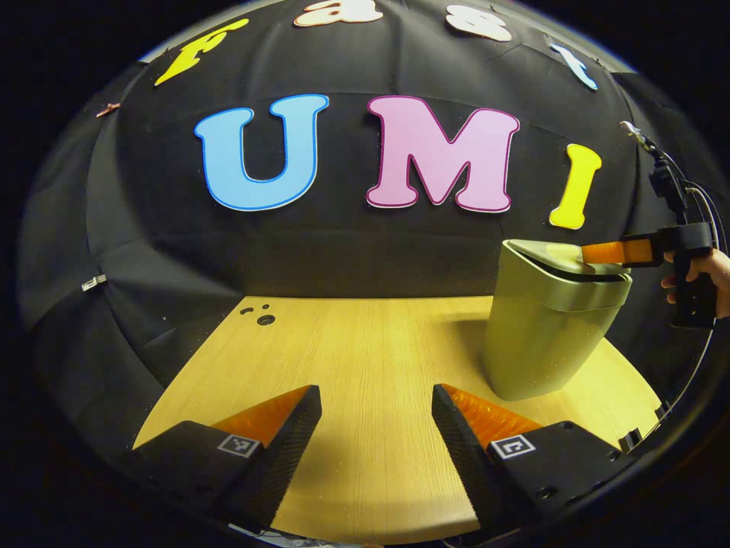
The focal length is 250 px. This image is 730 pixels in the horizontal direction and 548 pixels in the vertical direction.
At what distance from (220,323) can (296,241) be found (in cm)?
36.0

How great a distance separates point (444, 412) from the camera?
113mm

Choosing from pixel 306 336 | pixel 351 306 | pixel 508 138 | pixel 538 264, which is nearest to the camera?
pixel 538 264

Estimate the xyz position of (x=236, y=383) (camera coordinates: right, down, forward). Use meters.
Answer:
(-0.268, 0.252, 0.404)

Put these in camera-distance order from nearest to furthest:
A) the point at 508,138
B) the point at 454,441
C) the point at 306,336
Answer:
1. the point at 454,441
2. the point at 508,138
3. the point at 306,336

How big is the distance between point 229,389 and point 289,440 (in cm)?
42.3

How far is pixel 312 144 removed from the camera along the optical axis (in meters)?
0.426

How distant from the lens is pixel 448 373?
0.441 metres

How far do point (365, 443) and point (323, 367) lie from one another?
0.699 feet

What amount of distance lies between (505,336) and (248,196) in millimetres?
610

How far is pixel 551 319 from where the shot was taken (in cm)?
25.6

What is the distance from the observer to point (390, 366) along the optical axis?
473 millimetres

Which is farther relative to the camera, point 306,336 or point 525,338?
point 306,336

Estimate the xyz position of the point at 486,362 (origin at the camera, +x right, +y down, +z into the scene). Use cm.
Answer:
(25.3, 21.0, 43.4)

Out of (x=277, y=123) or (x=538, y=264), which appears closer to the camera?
(x=538, y=264)

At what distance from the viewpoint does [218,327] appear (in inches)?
23.34

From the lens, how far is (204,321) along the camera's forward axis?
636 millimetres

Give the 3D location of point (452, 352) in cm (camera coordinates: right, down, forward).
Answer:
(19.9, 20.3, 50.2)

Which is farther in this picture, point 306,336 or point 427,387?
point 306,336

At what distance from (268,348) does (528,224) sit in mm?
710

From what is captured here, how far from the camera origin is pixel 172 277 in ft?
1.910

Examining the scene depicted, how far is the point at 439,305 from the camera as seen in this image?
2.320 ft

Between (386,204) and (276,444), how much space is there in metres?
0.509
